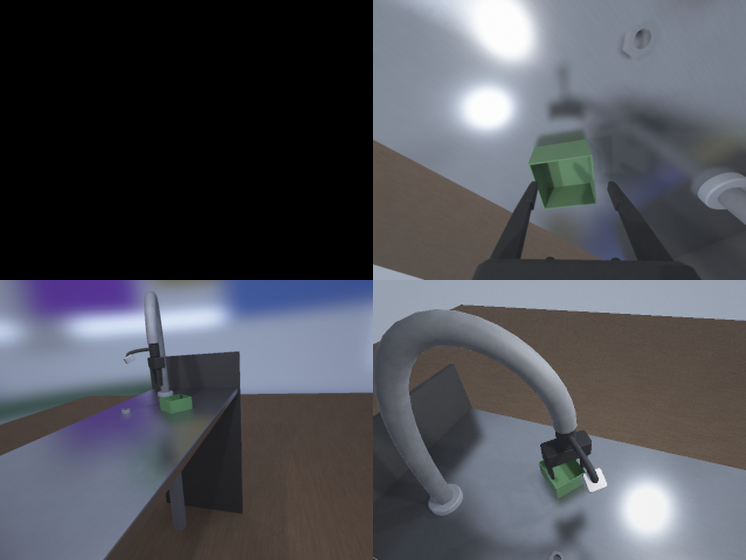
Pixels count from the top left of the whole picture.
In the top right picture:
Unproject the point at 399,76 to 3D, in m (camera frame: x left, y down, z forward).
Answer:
(0.248, -0.098, 0.209)

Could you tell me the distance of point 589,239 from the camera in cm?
39.2

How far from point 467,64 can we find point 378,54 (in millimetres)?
128

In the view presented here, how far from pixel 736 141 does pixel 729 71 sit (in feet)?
0.452

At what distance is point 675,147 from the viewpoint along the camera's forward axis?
9.97 inches

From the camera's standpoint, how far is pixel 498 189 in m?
0.310

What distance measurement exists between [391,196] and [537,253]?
6.979ft

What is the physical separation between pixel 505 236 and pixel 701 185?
402 millimetres

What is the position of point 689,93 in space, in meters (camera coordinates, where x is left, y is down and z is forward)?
(-0.204, -0.074, 0.211)

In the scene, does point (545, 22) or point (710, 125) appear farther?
point (710, 125)

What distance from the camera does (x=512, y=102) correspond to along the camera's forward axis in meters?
0.223

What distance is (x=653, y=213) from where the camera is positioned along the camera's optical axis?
33.6 cm

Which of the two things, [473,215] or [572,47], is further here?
[473,215]

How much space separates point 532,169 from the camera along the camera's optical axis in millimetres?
221

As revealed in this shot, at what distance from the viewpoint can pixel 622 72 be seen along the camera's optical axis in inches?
7.88

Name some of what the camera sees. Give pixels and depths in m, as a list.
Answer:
- bin (564, 174): 0.284 m

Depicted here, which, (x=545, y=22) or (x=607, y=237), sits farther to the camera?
(x=607, y=237)

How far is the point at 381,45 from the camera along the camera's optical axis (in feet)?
0.628
